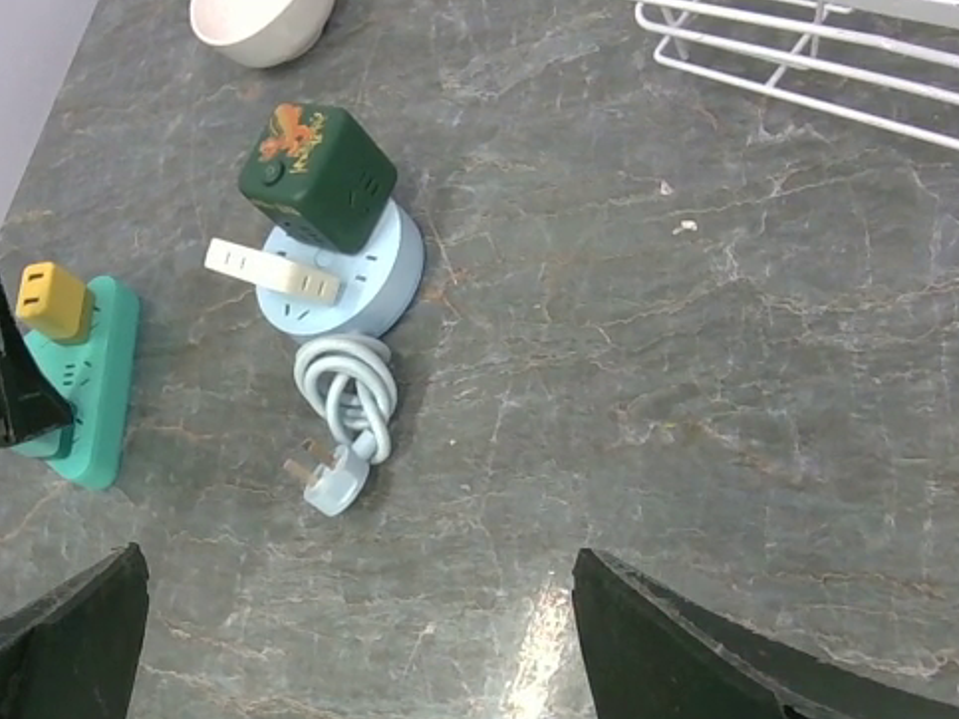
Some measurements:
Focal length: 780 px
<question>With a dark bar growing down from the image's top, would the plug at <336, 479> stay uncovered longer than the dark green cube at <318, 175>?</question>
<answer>yes</answer>
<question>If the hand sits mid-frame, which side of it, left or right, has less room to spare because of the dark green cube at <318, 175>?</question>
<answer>left</answer>
